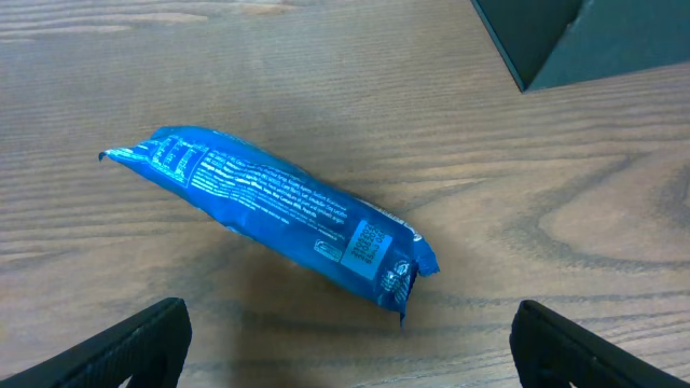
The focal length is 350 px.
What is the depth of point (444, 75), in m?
0.256
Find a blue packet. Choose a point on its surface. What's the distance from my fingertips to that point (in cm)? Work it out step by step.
Where the fingertips would meet: pixel (344, 319), depth ≈ 9.5 cm
Blue packet: pixel (339, 235), depth ≈ 16.6 cm
Ahead = object depth - fingertip depth = 16.6 - 9.5 = 7.1 cm
Right of the fingertips ≈ -0.3 cm
Down from the fingertips ≈ -1.5 cm
Straight-line distance = √(ahead² + right² + down²) = √(7.1² + (-0.3)² + (-1.5)²) = 7.3 cm
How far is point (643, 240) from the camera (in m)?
0.205
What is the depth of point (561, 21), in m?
0.195
